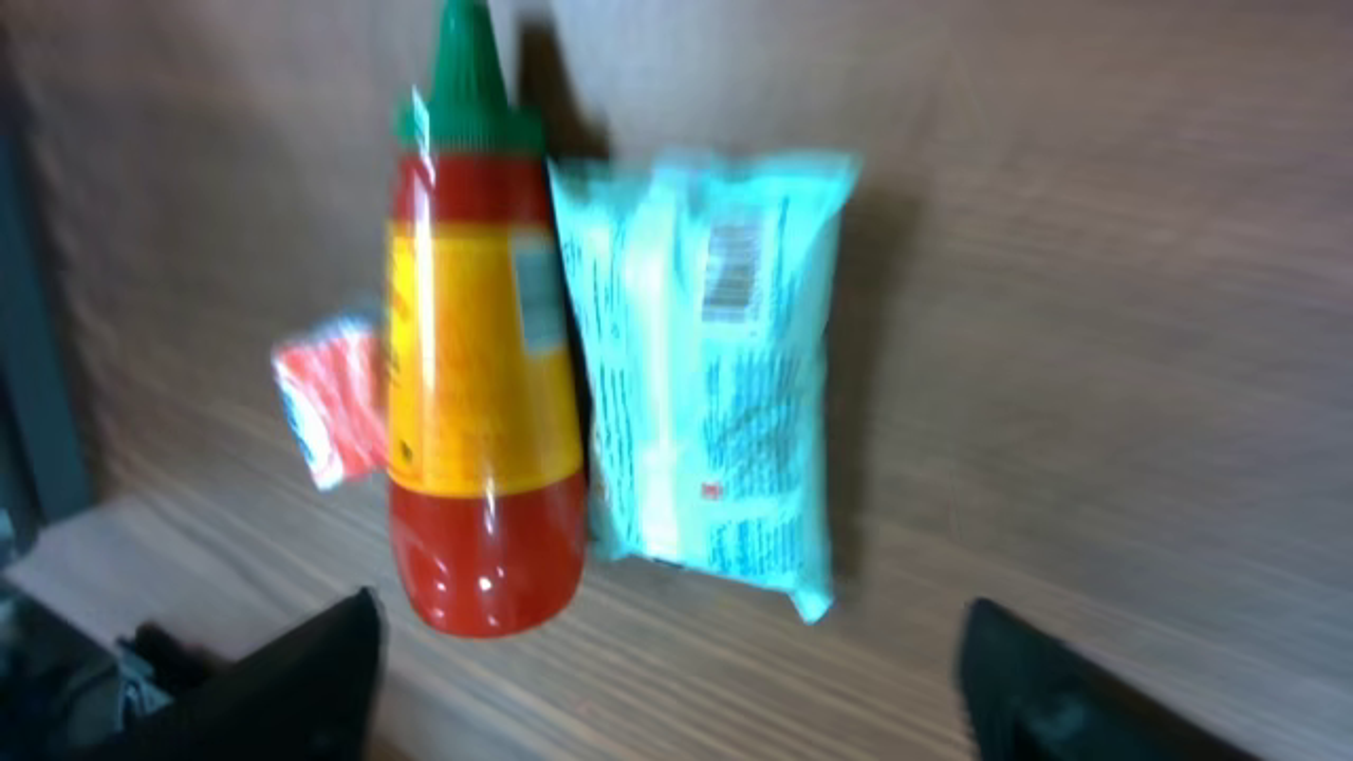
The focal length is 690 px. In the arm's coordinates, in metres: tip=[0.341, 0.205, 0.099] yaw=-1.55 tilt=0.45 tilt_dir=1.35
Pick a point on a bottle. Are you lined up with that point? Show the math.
Bottle: pixel (487, 442)
Spot straight below the gripper: (844, 387)
Gap right in the picture ~ -0.087 m
Gap up in the picture ~ -0.014 m
Picture right, in the arm's axes = (cos(yaw), sin(yaw)) = (cos(-1.55), sin(-1.55)) = (0.021, -1.000)
Picture up, in the arm's axes = (-sin(yaw), cos(yaw)) = (1.000, 0.021)
Move = gap right * picture right + gap up * picture up = -0.087 * (0.021, -1.000) + (-0.014) * (1.000, 0.021) = (-0.016, 0.087) m
Goal = tip + move = (0.341, 0.205) + (-0.016, 0.087) = (0.325, 0.292) m
Length of the move = sqrt((-0.016)**2 + 0.087**2) = 0.088 m
Lined up (within 0.02 m)? 0.088 >= 0.02, so no
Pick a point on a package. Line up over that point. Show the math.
Package: pixel (326, 362)
Spot straight below the gripper: (844, 387)
Gap right in the picture ~ -0.174 m
Gap up in the picture ~ -0.008 m (measured in the arm's xy plane; from this camera angle, the point appears above the landing spot)
Picture right, in the arm's axes = (cos(yaw), sin(yaw)) = (cos(-1.55), sin(-1.55)) = (0.021, -1.000)
Picture up, in the arm's axes = (-sin(yaw), cos(yaw)) = (1.000, 0.021)
Move = gap right * picture right + gap up * picture up = -0.174 * (0.021, -1.000) + (-0.008) * (1.000, 0.021) = (-0.012, 0.174) m
Goal = tip + move = (0.341, 0.205) + (-0.012, 0.174) = (0.329, 0.379) m
Length of the move = sqrt((-0.012)**2 + 0.174**2) = 0.174 m
Lined up already (within 0.02 m)? 0.174 >= 0.02, so no
